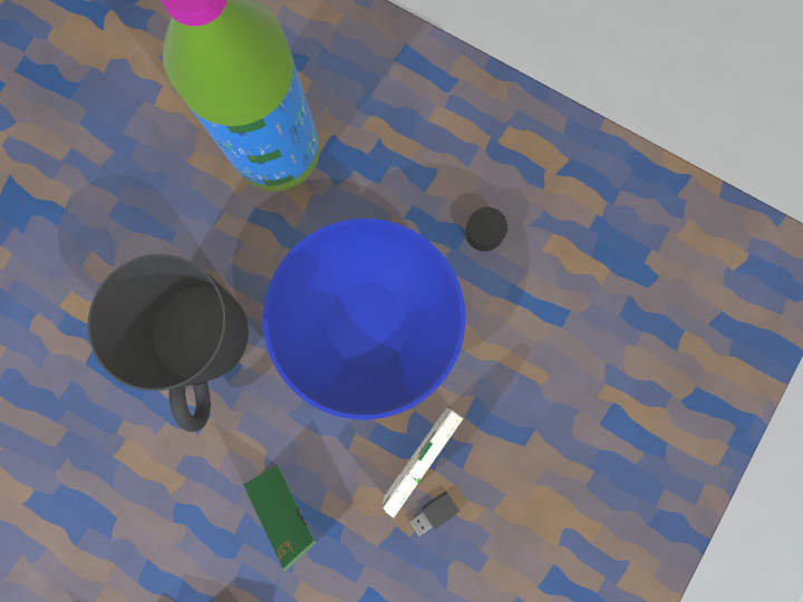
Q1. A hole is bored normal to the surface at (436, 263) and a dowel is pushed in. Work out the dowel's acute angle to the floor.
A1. approximately 26°

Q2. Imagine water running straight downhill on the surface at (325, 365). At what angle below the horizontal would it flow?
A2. approximately 48°

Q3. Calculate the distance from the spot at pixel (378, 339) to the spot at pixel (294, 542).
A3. approximately 15.0 centimetres

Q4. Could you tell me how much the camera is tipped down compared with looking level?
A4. approximately 83°

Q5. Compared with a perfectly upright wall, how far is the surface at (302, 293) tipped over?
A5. approximately 39°

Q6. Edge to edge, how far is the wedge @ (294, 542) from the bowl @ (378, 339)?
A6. approximately 6.4 centimetres

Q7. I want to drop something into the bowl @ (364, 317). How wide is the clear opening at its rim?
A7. approximately 12.8 centimetres

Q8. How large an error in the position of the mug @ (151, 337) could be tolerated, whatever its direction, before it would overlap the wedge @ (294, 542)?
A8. approximately 4.5 centimetres

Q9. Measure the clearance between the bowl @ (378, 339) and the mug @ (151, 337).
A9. approximately 1.7 centimetres

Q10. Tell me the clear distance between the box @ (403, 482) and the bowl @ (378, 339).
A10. approximately 1.6 centimetres

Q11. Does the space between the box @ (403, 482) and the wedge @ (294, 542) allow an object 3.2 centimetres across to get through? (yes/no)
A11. yes

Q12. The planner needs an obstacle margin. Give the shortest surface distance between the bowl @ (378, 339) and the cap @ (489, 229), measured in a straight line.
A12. approximately 4.0 centimetres

